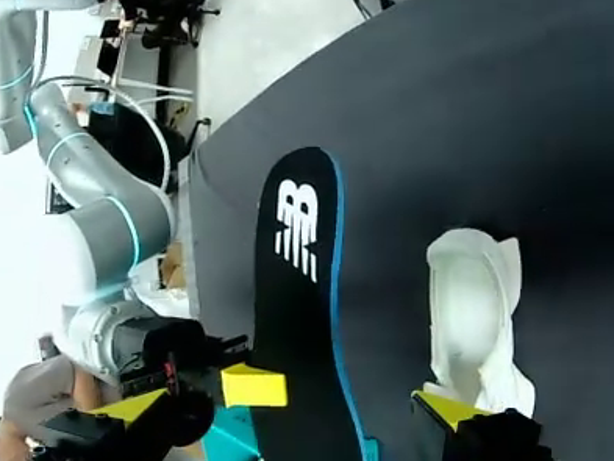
1. Report the depth value at the insole at (299, 328). In millimeters, please.
about 179 millimeters
2. Between the point at (277, 66) and the insole at (299, 328), what's the distance? In millimeters, please.
about 2012 millimeters
3. Let me check the distance from the point at (436, 114) to the point at (300, 113). In millimeters, please.
about 262 millimeters
4. What's the camera depth reading for the point at (285, 382)? In millimeters, please.
about 184 millimeters
5. Guess how far the point at (381, 97) is from the lens. In millimeters, please.
about 444 millimeters
6. Which sits closer to the camera, the point at (300, 113) or the point at (191, 66), in this frame?
the point at (300, 113)
7. Distance of the point at (150, 80) from the lens? In millimeters, please.
about 3104 millimeters
